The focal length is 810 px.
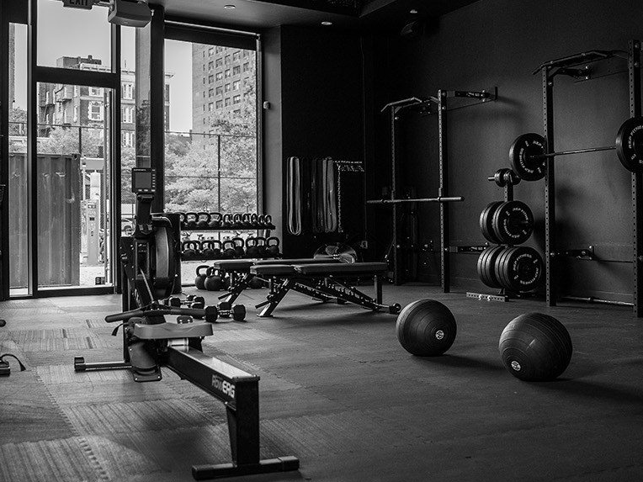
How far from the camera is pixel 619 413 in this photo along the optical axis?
3444 millimetres

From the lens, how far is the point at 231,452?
285cm

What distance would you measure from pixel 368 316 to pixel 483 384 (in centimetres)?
289

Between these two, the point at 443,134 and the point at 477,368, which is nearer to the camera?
the point at 477,368

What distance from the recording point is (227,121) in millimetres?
10582

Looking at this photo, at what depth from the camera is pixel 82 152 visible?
9.22 metres

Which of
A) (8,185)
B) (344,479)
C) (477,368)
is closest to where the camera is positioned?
(344,479)

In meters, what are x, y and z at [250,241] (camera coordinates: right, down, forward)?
(-0.88, 0.00, 10.09)

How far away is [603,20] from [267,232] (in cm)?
487

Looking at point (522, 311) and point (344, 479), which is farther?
point (522, 311)

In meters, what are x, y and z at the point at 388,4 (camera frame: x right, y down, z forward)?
(0.78, -2.77, 9.38)

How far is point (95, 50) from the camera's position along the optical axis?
9.30m

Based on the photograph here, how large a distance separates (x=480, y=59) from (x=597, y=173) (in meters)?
2.24

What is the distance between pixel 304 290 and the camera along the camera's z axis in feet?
24.2

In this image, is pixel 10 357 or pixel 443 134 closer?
pixel 10 357

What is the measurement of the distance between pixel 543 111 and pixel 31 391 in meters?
5.90

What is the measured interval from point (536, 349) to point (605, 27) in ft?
15.1

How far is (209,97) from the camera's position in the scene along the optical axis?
34.2ft

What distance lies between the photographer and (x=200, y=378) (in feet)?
10.2

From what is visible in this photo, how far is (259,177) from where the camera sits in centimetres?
1081

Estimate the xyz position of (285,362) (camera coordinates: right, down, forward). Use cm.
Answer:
(-21, 71, 478)

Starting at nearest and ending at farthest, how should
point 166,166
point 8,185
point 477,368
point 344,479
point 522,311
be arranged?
point 344,479, point 477,368, point 522,311, point 8,185, point 166,166

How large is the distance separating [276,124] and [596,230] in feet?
14.6
